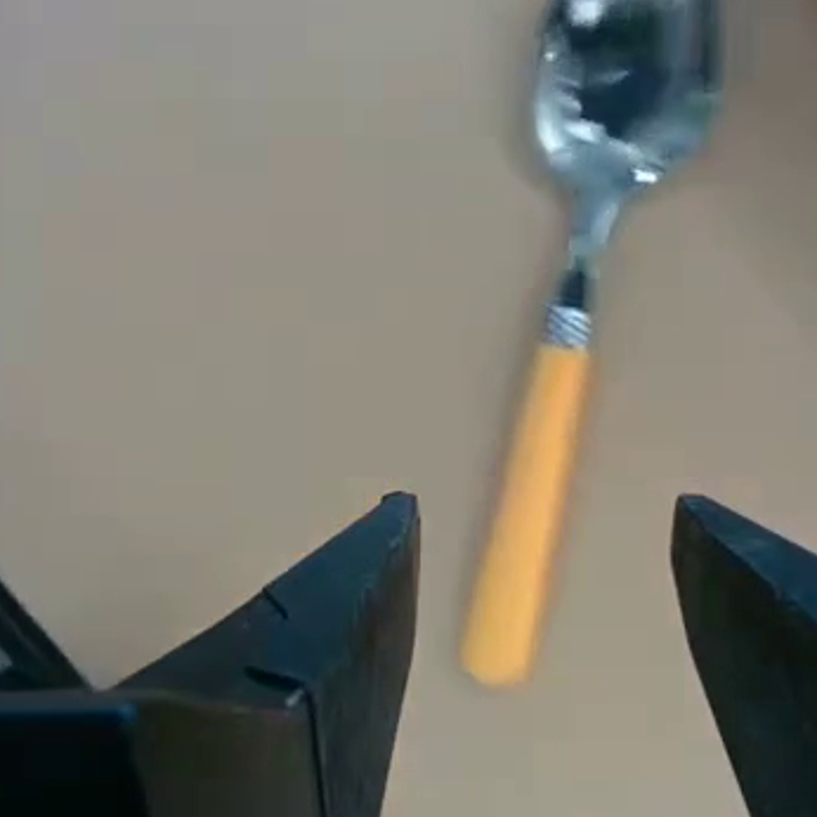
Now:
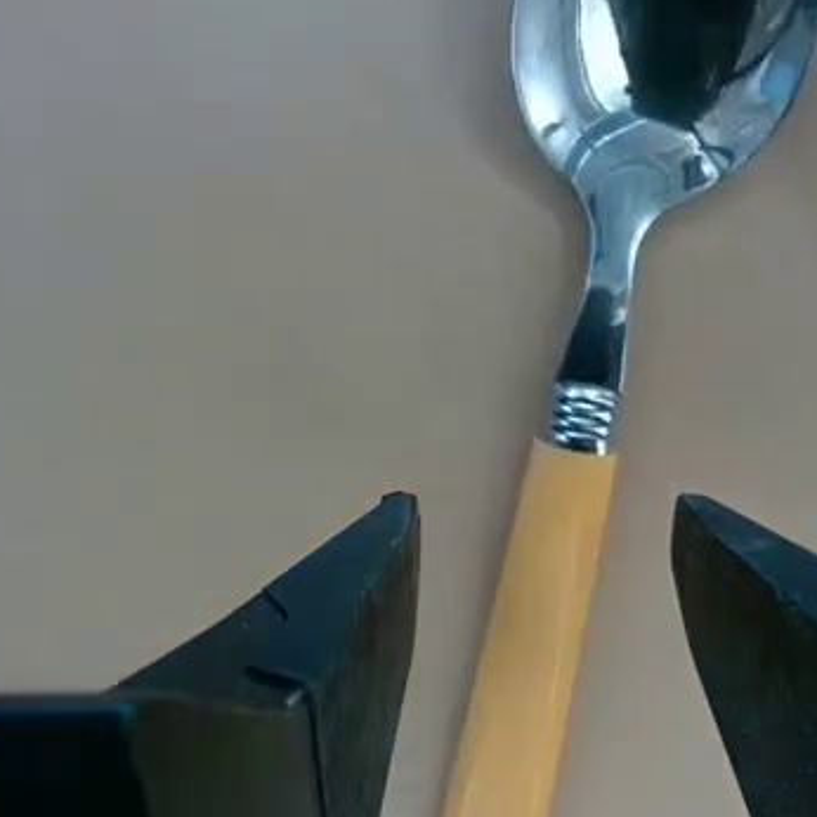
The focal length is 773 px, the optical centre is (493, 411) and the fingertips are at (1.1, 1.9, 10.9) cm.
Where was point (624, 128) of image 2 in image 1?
[596, 138]
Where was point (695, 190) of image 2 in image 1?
[640, 188]
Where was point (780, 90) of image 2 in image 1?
[699, 106]
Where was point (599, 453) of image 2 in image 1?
[580, 350]
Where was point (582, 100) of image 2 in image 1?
[568, 114]
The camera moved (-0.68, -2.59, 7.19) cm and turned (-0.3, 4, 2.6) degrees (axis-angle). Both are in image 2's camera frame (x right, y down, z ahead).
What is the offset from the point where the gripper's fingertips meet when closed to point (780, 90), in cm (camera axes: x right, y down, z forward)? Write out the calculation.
Match in image 1: (699, 106)
Lens distortion: small
With the camera's turn undone = (699, 106) rotated by (0.3, -4, -2.6) degrees = (629, 98)
Shift in x = 629 - 780 = -151 px
Pixels from centre = 629 - 493 = 136 px
Depth = (focal length * move right - pixels from centre * move ahead) / shift = (773 * (-0.68) - 136 * 7.19) / (-151) = (-525.64 - 977.84) / (-151) = -1503.48 / (-151) = 10.0 cm
Right of the camera = (x - centre x) * depth / focal length = (780 - 493) * 10.0 / 773 = 3.7 cm
Down from the camera = (y - centre y) * depth / focal length = (90 - 411) * 10.0 / 773 = -4.2 cm
From the fingertips = (right, down, depth) - fingertips = (3.7, -4.2, 10.0) - (1.1, 1.9, 10.9) = (2.6, -6.1, -0.9) cm
Between the fingers? no
